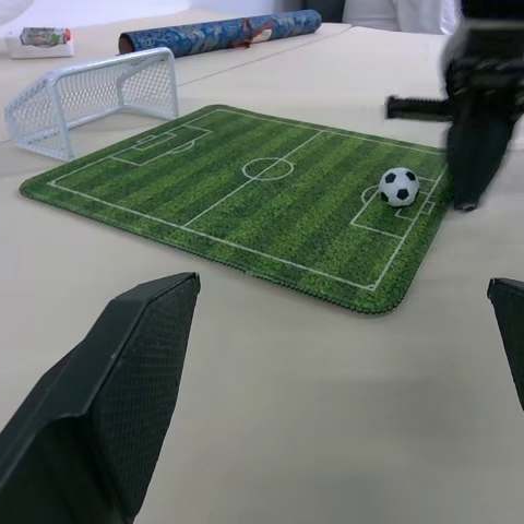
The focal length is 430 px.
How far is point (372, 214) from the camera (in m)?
0.25
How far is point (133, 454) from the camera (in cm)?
6.7
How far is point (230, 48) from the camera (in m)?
0.64
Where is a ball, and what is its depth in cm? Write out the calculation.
Position in the image: (400, 187)
Edges: (378, 187), (419, 187)
Span in pixels = 419 - 378 = 41 px
Actual span ≈ 2.4 cm
Distance from the camera = focal length * actual span / span in pixels = 430 * 2.4 / 41 = 25.2 cm
